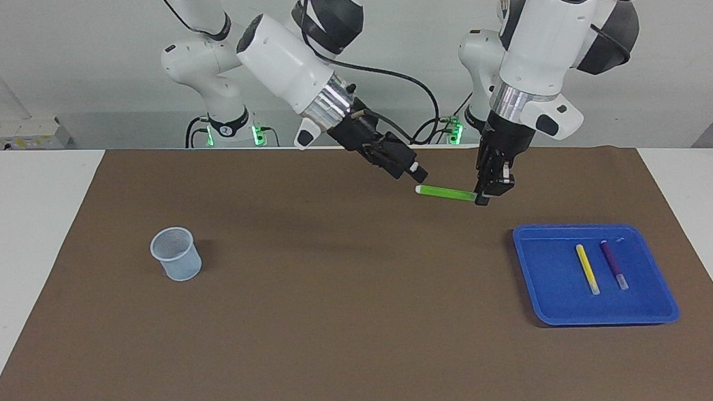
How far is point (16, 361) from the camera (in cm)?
86.3
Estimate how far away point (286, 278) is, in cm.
98.9
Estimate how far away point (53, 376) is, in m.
0.85
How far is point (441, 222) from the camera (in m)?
1.09
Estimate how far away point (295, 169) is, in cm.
119.2
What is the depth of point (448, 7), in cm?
155.1
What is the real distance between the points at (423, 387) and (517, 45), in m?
0.65
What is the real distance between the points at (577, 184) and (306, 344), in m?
0.86
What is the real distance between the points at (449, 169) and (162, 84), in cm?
129.9
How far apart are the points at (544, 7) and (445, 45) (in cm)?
126.8
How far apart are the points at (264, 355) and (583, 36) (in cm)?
78.6
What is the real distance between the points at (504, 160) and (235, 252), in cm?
67.6
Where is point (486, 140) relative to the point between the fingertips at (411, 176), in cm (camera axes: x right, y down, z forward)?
10.5, -4.5, -8.6
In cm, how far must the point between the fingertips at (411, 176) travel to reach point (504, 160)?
16.0
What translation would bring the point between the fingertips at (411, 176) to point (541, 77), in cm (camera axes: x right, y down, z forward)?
14.9, -10.7, -18.1
